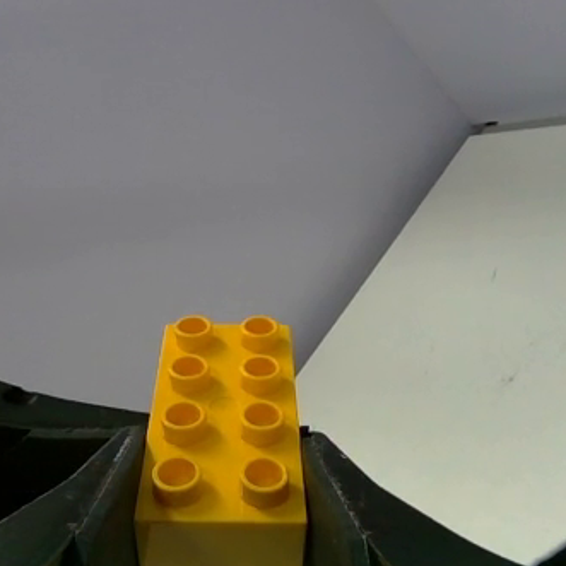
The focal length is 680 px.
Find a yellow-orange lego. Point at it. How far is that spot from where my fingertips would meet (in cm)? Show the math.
Where the fingertips would meet: at (221, 444), depth ~ 14.9 cm
Yellow-orange lego: at (221, 510), depth ~ 12.1 cm
Ahead = object depth - fingertip depth = 12.1 - 14.9 = -2.8 cm
Right of the fingertips ~ 0.0 cm
Down from the fingertips ~ 0.8 cm
Straight-line distance = sqrt(ahead**2 + right**2 + down**2) = sqrt((-2.8)**2 + 0.0**2 + 0.8**2) = 2.9 cm
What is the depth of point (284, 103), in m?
0.788
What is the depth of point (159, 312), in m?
0.787
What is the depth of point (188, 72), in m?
0.742
